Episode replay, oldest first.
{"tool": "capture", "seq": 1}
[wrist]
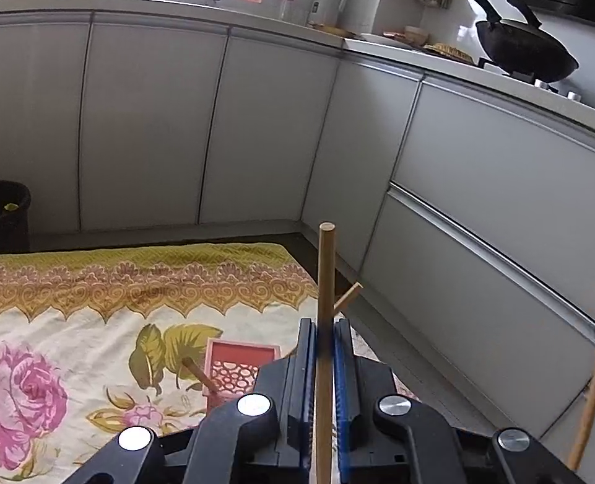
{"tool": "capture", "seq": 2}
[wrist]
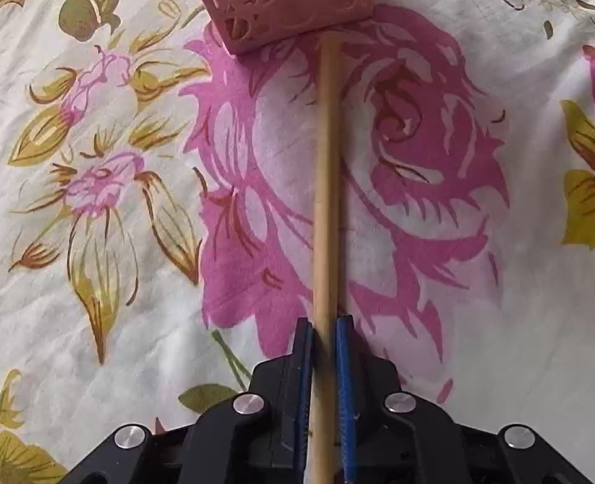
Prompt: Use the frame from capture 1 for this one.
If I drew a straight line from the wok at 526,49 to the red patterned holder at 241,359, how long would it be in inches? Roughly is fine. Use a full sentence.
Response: The actual distance between the wok at 526,49 and the red patterned holder at 241,359 is close to 39 inches.

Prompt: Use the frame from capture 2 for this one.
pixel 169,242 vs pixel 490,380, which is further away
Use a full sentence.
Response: Of the pair pixel 169,242 and pixel 490,380, the one farther out is pixel 169,242.

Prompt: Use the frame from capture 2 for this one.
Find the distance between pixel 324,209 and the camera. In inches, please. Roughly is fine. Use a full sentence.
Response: The distance from the camera to pixel 324,209 comes out to 5 inches.

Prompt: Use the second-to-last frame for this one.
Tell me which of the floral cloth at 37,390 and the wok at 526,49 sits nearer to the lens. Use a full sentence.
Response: Out of the floral cloth at 37,390 and the wok at 526,49, closest to the camera is the floral cloth.

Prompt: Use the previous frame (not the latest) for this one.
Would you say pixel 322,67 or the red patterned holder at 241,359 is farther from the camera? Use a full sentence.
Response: Of pixel 322,67 and the red patterned holder at 241,359, the one with the larger depth is pixel 322,67.

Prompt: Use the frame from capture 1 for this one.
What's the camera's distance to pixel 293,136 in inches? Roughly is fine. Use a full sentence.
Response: Along the camera's viewing axis, pixel 293,136 is 50 inches out.

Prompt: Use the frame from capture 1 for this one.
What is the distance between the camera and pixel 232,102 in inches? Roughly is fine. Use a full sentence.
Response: From the lens, pixel 232,102 is about 43 inches away.

